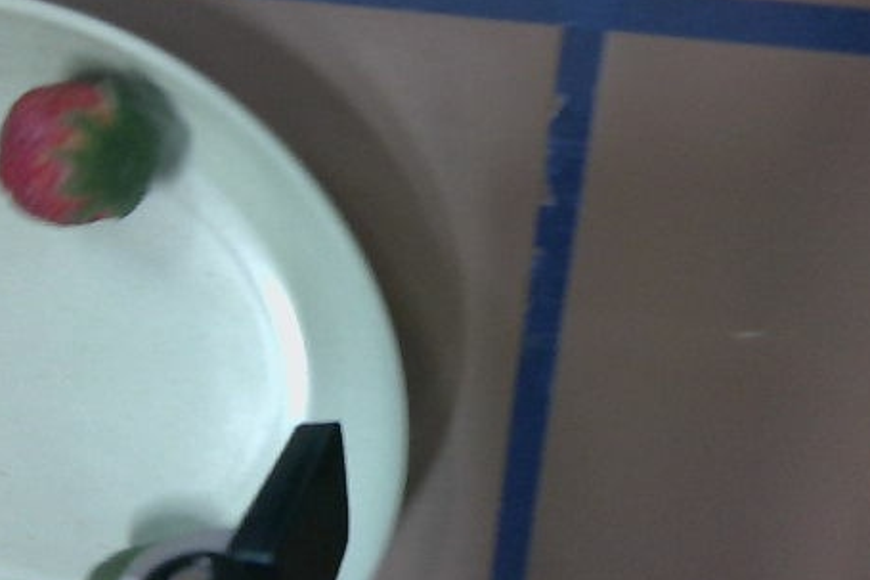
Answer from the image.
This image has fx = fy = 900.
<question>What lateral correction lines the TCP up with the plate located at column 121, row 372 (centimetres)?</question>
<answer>12 to the left</answer>
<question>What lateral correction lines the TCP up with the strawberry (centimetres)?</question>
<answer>11 to the left</answer>
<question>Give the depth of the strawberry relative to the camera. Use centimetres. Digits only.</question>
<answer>19</answer>
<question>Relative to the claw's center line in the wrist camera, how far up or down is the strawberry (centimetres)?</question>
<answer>5 up</answer>
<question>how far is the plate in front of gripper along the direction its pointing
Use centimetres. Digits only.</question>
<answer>6</answer>
